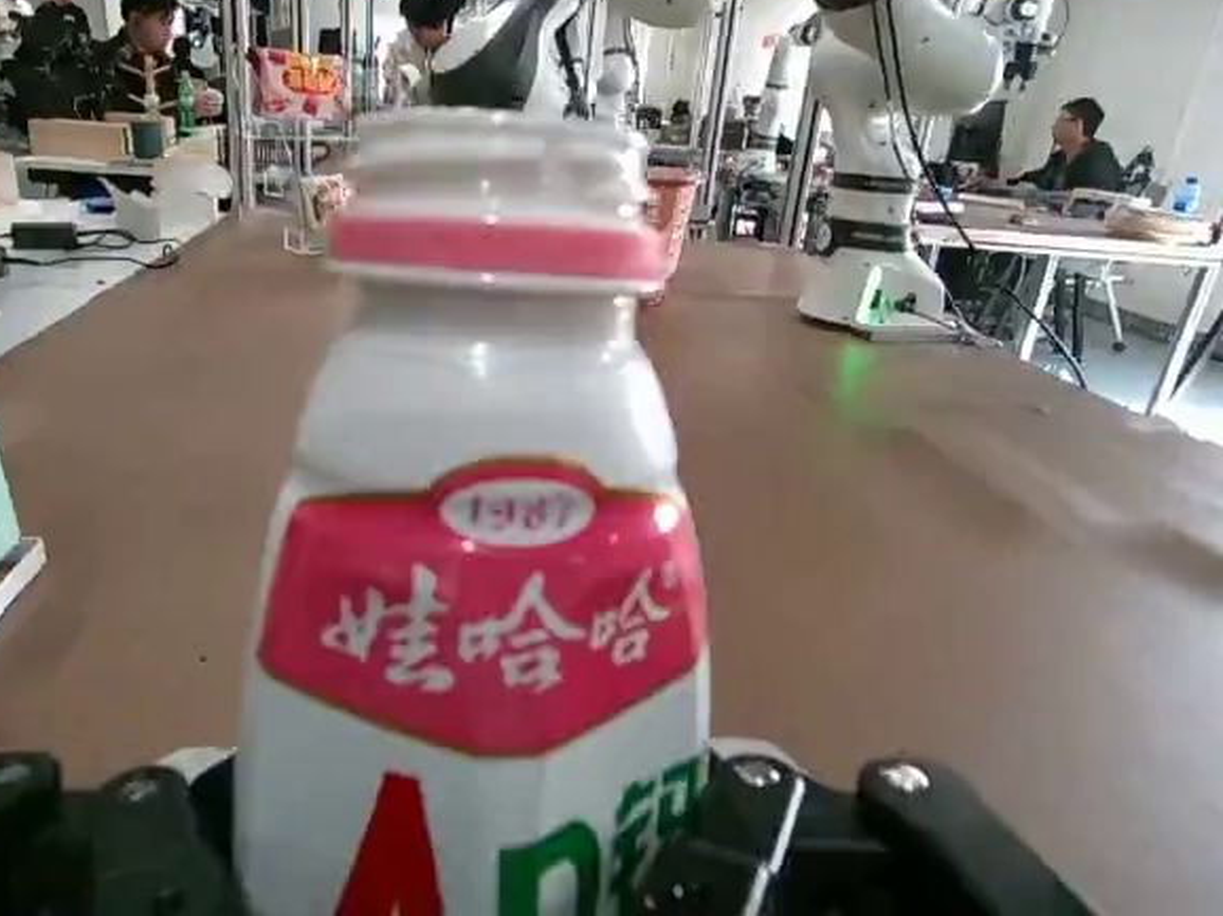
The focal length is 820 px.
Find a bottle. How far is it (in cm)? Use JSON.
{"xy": [472, 623], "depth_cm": 7.6}
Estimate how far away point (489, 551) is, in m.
0.077
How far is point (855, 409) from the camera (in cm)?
83.3
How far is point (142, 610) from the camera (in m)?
0.426
